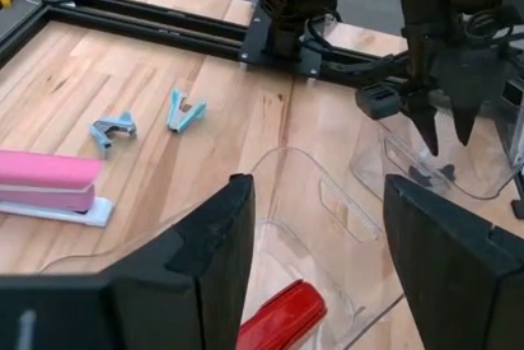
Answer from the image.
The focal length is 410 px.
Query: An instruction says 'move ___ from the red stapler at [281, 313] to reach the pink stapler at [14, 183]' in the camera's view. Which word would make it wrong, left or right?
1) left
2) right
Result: 2) right
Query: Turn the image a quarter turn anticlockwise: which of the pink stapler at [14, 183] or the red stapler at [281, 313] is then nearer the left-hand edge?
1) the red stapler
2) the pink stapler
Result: 2) the pink stapler
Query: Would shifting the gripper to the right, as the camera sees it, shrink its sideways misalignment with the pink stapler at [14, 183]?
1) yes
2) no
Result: 2) no
